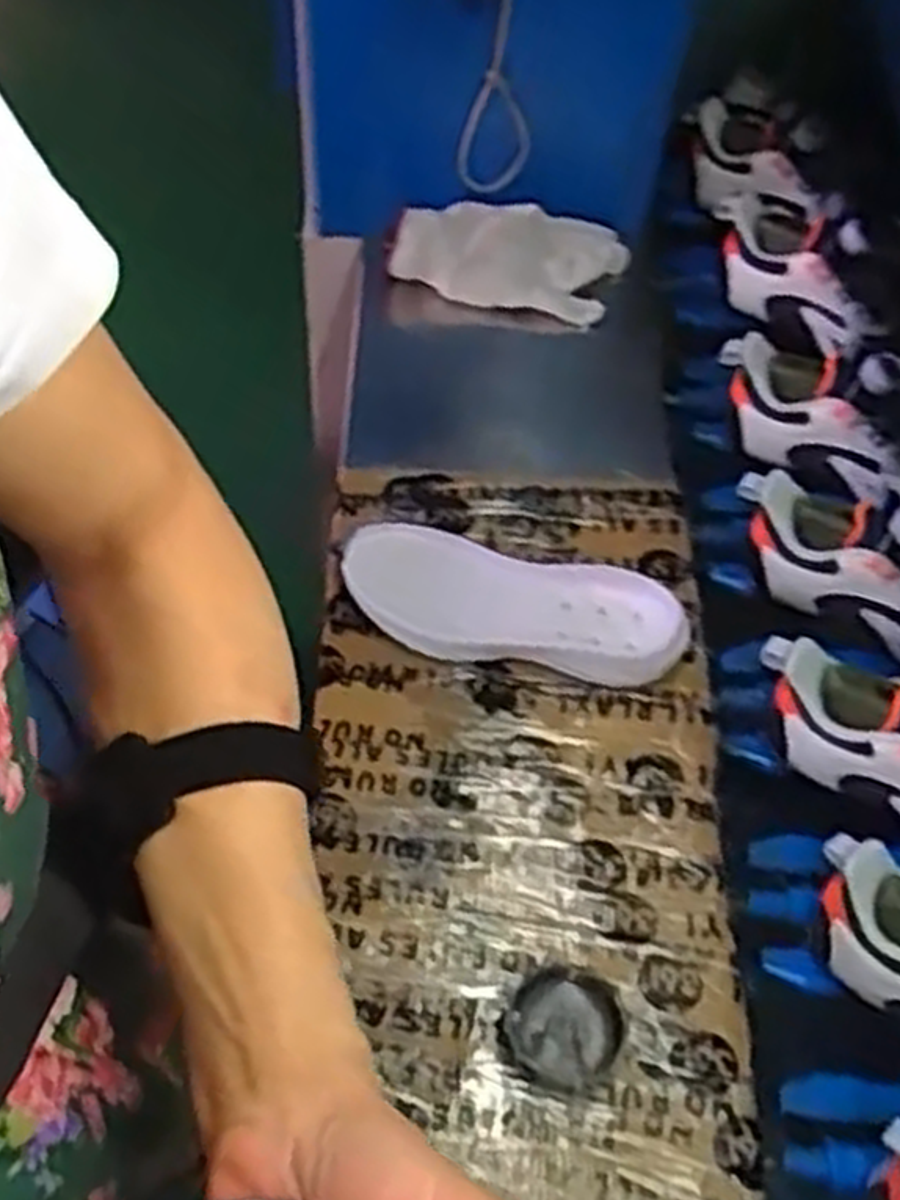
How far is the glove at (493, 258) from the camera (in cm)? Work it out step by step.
Edge pixels: (401, 214), (625, 270)
Actual size: about 18.9 cm
Apparent size = sqrt((625 - 401)^2 + (270 - 214)^2) = 231 px
Focal length: about 1210 px
Distance = focal length * actual size / apparent size = 1210 * 18.9 / 231 = 99.0 cm
